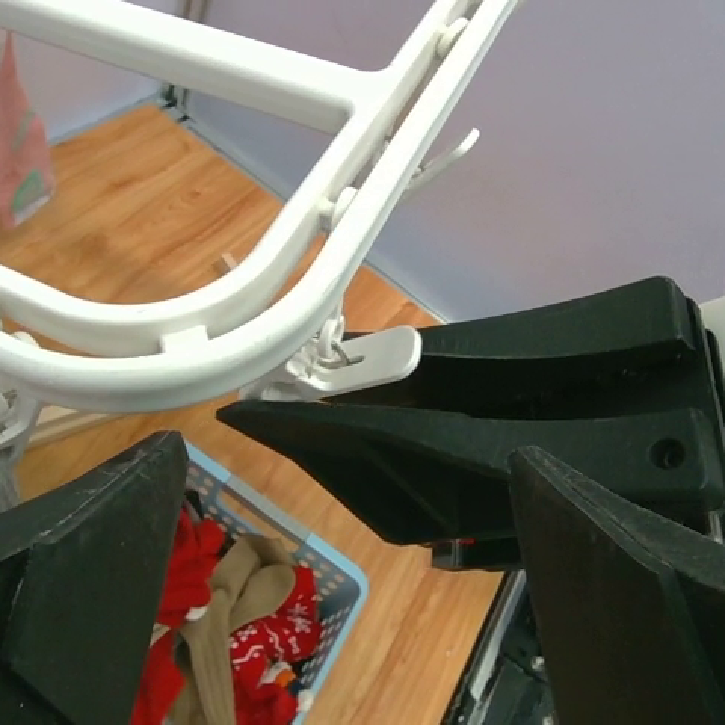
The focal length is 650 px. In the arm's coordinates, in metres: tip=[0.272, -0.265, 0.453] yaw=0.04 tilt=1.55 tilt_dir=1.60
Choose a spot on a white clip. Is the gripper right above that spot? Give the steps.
White clip: pixel (339, 366)
Where the gripper would land: below the picture
Gap right in the picture ≈ 0.000 m
Gap up in the picture ≈ 0.032 m
Picture right, in the arm's axes = (cos(yaw), sin(yaw)) = (cos(0.04), sin(0.04)) = (0.999, 0.040)
Picture up, in the arm's axes = (-sin(yaw), cos(yaw)) = (-0.040, 0.999)
Move = gap right * picture right + gap up * picture up = 0.000 * (0.999, 0.040) + 0.032 * (-0.040, 0.999) = (-0.001, 0.032) m
Target = tip + move = (0.272, -0.265) + (-0.001, 0.032) = (0.271, -0.233) m
Distance to move = sqrt((-0.001)^2 + 0.032^2) = 0.032 m
Lined up (within 0.02 m)? 0.032 >= 0.02, so no
